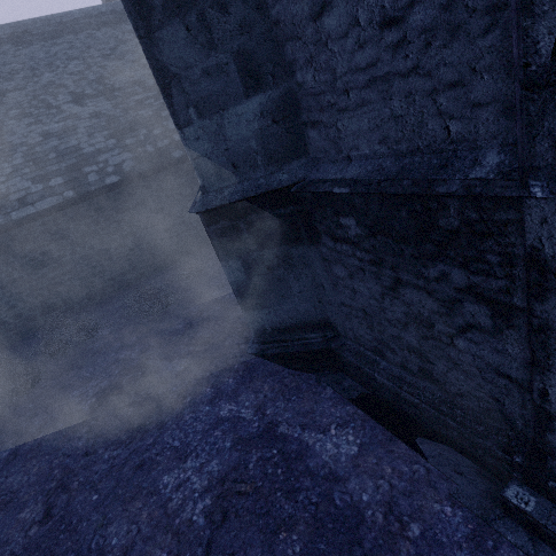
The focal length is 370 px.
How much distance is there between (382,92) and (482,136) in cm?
79

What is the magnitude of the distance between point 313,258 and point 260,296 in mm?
915

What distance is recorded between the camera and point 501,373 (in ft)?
8.41

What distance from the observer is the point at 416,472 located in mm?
3254

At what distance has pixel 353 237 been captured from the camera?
3.27 meters

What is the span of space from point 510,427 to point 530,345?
0.85 meters

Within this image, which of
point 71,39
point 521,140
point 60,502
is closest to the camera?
point 521,140

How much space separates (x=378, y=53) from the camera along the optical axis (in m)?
2.46

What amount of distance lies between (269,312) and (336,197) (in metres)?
1.98

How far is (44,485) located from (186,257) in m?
7.78

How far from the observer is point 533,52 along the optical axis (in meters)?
1.55

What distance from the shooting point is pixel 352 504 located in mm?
3187

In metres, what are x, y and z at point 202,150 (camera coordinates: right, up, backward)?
(-0.82, 1.38, -3.96)

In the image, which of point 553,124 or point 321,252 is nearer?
point 553,124

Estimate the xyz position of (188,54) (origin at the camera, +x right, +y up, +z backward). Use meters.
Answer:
(-0.87, 2.16, -3.51)

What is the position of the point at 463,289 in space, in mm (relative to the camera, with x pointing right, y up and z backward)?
(1254, -77, -2494)

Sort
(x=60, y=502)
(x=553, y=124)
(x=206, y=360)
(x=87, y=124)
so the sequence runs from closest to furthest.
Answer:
(x=553, y=124) < (x=60, y=502) < (x=206, y=360) < (x=87, y=124)

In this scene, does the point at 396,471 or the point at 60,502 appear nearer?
the point at 396,471

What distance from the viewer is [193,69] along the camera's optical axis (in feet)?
11.7

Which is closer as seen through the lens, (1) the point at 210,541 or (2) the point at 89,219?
(1) the point at 210,541

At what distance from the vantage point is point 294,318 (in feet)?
15.2

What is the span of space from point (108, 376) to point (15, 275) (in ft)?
17.2

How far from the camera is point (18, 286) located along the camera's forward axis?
967cm
